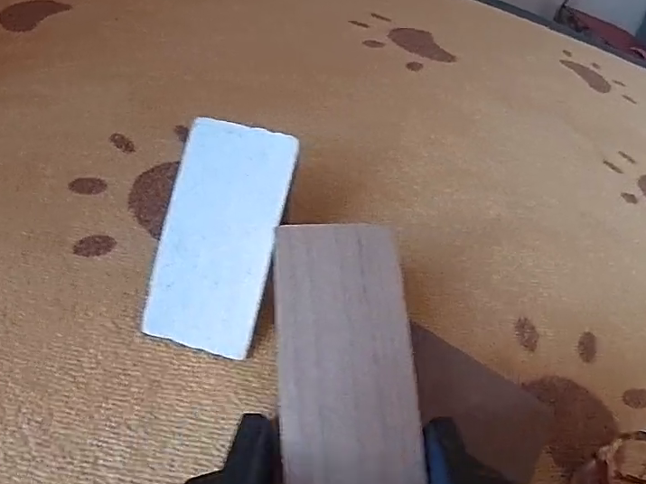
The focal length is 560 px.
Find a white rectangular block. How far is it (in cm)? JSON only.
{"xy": [234, 177], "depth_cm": 13.7}
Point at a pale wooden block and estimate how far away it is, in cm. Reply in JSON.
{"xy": [354, 474], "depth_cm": 10.7}
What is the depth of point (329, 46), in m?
0.267
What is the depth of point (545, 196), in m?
0.229
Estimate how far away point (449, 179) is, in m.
0.217
